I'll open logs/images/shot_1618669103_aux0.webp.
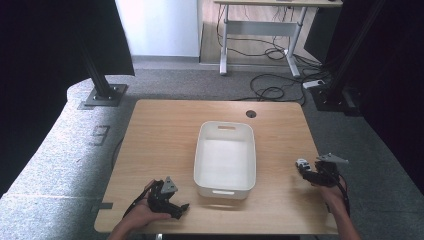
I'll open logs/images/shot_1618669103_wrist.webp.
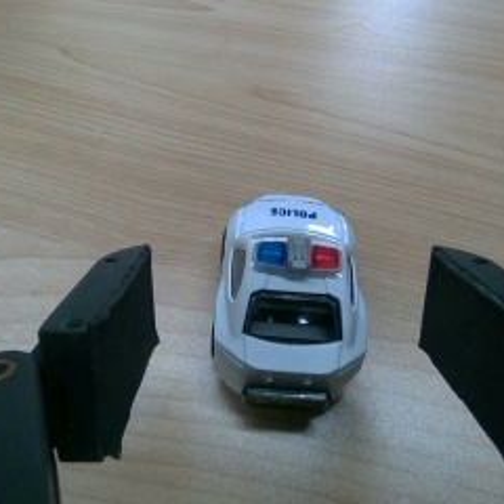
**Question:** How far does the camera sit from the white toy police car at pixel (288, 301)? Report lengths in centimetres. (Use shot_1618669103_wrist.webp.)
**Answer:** 11.3

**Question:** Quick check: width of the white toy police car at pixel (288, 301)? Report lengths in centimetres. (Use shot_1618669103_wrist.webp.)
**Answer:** 3.8

